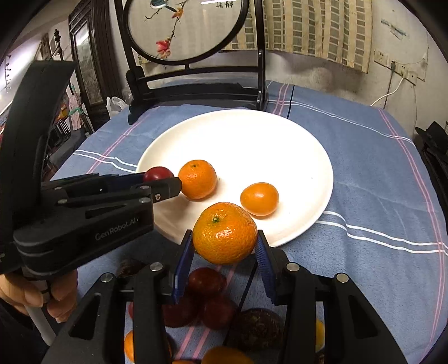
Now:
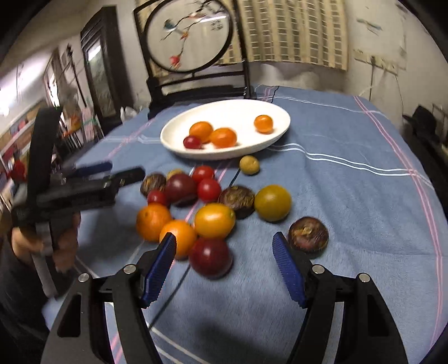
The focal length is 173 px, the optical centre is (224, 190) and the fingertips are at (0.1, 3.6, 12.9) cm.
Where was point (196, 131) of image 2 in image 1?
[189, 184]
